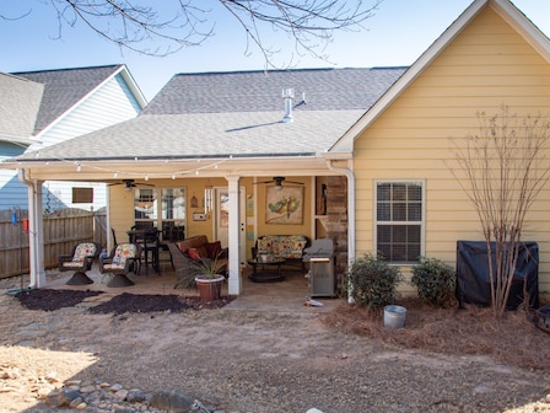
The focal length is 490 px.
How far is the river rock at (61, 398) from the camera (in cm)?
464.5
